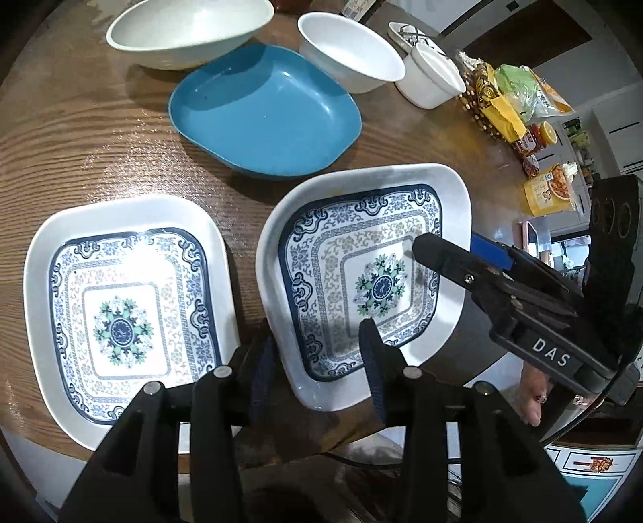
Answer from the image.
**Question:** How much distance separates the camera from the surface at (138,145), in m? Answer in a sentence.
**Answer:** The surface at (138,145) is at a depth of 0.12 m.

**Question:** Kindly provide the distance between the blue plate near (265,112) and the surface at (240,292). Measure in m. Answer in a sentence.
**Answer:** The real-world distance between the blue plate near (265,112) and the surface at (240,292) is approximately 0.14 m.

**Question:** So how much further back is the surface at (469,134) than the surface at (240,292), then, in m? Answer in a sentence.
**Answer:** With the surface at (240,292) set to zero depth, the surface at (469,134) sits at 0.17 m.

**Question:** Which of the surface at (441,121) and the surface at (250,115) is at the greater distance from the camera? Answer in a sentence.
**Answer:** Between the surface at (441,121) and the surface at (250,115), the one lying at greater depth is the surface at (441,121).

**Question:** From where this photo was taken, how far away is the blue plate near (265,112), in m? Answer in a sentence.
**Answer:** The blue plate near (265,112) is at a depth of 0.16 m.

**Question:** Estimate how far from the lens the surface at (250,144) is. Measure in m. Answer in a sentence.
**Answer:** The depth at the surface at (250,144) is 0.16 m.

